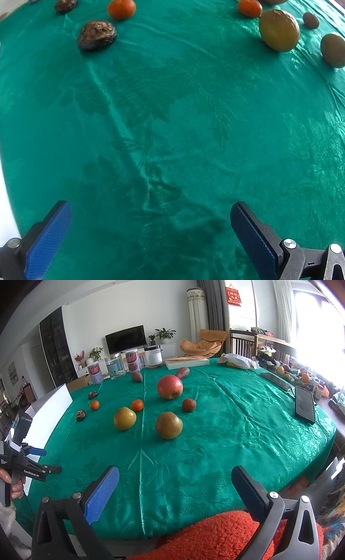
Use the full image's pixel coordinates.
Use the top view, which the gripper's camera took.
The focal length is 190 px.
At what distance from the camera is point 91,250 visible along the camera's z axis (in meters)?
0.10

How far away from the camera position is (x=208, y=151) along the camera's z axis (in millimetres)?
134

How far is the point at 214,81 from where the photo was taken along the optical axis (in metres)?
0.16

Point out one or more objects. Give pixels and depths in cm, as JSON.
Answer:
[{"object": "wrinkled dark fruit", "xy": [97, 35], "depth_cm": 15.8}, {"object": "orange", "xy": [121, 8], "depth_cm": 18.1}]

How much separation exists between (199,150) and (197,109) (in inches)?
1.32

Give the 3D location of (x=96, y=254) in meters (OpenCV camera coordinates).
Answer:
(-0.050, 0.078, 0.104)

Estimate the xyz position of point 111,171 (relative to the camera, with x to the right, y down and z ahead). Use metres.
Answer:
(-0.043, 0.022, 0.127)

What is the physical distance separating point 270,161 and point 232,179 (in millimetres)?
35

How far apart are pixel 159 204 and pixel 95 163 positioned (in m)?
0.06

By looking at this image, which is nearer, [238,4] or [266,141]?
[266,141]

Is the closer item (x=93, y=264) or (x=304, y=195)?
(x=93, y=264)

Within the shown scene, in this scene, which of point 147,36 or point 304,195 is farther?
point 147,36

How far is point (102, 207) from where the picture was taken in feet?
0.39

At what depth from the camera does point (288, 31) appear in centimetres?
15.0

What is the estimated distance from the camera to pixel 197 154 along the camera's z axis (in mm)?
133

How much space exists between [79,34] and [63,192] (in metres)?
0.16

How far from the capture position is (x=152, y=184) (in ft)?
0.41

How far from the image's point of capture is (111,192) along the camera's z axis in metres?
0.12
